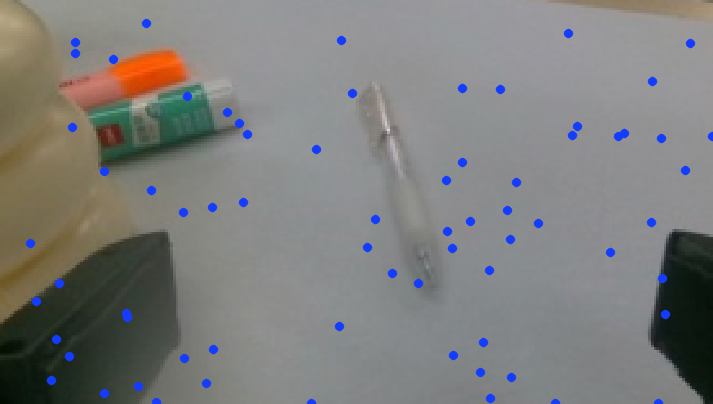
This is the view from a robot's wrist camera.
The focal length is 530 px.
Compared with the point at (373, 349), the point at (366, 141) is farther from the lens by 9 centimetres.
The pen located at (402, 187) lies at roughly 22 centimetres from the camera.
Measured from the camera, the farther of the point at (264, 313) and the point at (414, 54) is the point at (414, 54).
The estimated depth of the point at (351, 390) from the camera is 15 centimetres.
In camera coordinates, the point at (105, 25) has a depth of 42 centimetres.
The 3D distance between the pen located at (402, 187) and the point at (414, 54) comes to 14 centimetres.
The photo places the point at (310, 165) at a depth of 25 centimetres.
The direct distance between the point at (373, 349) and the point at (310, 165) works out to 11 centimetres.
